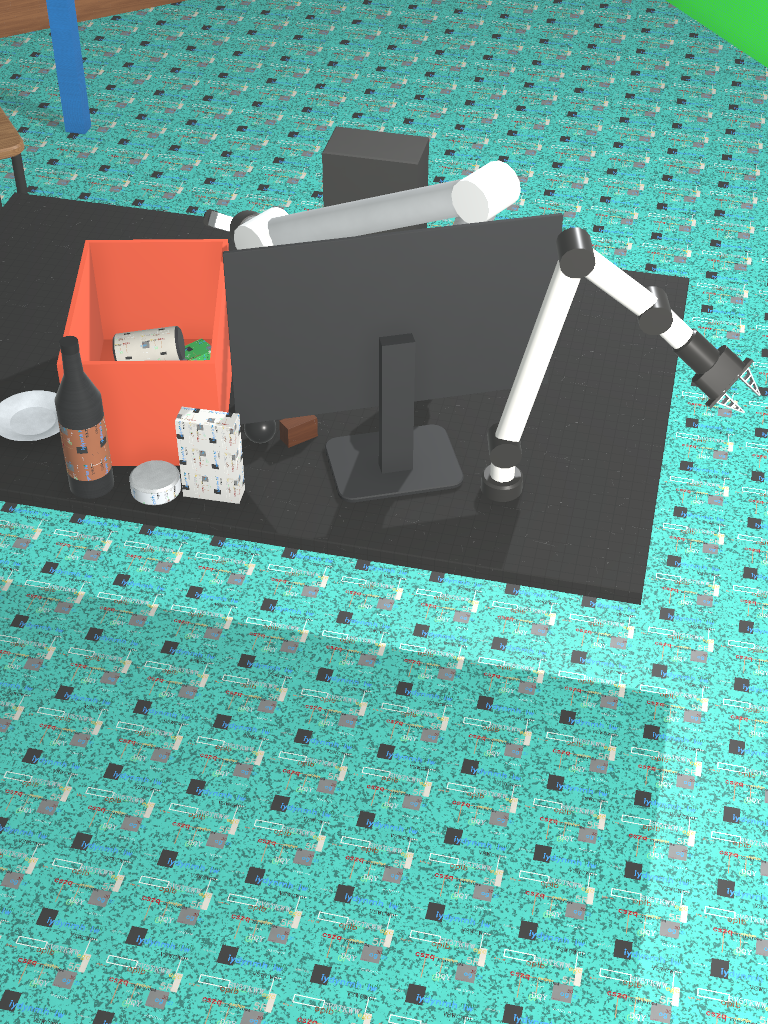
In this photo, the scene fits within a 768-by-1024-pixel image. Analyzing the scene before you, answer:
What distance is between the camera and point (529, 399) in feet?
8.177

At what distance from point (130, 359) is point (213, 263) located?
23.6 cm

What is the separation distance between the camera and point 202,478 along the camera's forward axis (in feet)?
8.514

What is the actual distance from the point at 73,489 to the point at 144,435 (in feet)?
0.496

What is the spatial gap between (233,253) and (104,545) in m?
1.446

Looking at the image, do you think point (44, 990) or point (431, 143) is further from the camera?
point (431, 143)

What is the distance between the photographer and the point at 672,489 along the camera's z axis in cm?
379.2

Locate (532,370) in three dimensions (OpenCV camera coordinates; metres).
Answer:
(0.236, -0.225, 2.453)

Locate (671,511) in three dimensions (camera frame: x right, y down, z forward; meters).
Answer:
(0.695, -0.001, 3.732)

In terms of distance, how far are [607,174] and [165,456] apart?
2.679 m

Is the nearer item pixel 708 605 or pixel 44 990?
pixel 44 990

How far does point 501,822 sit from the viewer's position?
10.005ft

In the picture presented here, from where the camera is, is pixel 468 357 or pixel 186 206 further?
pixel 186 206

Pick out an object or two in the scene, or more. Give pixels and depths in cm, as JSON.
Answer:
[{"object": "monitor", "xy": [386, 336], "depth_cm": 250.2}, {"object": "can", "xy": [149, 345], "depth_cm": 280.7}]

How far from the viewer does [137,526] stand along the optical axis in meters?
3.686

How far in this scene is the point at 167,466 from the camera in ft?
8.651

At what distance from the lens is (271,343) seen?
97.04 inches

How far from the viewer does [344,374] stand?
2537mm
